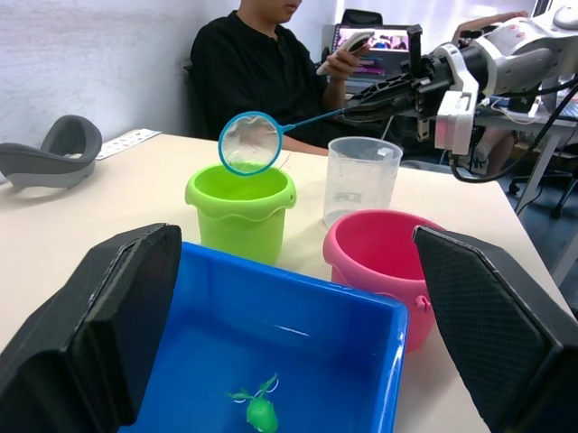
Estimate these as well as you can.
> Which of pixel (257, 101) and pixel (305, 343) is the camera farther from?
pixel (257, 101)
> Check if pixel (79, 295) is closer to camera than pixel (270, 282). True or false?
true
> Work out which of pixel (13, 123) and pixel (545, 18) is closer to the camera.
pixel (545, 18)
